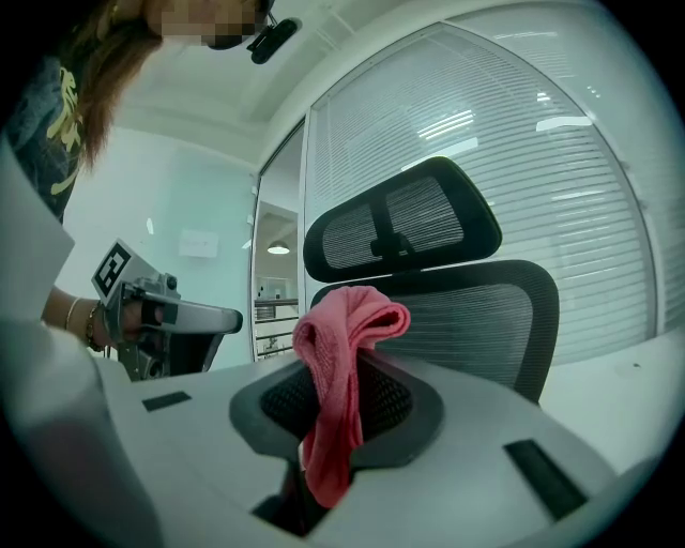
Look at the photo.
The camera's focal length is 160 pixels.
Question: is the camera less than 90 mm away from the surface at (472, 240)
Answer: no

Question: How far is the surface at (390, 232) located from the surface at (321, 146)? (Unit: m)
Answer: 0.795 m

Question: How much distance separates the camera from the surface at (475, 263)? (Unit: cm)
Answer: 23.5 cm

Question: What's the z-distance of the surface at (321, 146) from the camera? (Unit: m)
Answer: 0.751 m

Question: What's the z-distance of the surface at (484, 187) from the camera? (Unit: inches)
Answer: 11.3 in

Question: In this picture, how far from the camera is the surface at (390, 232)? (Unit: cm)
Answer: 27.8 cm

